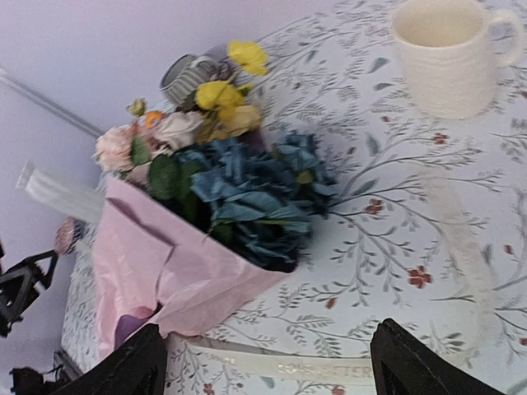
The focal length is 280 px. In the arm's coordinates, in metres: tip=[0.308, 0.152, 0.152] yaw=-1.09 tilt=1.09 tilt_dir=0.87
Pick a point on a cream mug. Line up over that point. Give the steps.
Cream mug: at (450, 62)
Where the gripper would land: (374, 333)
Error right in the image ≈ 0.124 m
Error up in the image ≈ 0.165 m
Image right, in the arm's axes = (cos(yaw), sin(yaw)) = (cos(-1.09), sin(-1.09)) = (0.462, -0.887)
Image up, in the arm's axes = (-sin(yaw), cos(yaw)) = (0.887, 0.462)
Move = error right × image right + error up × image up = 0.124 × (0.462, -0.887) + 0.165 × (0.887, 0.462) = (0.204, -0.034) m
New position = tip + move = (0.308, 0.152) + (0.204, -0.034) = (0.512, 0.118) m
Length of the move = √(0.204² + (-0.034)²) = 0.207 m
Already lined up (within 0.02 m)? 0.207 ≥ 0.02, so no
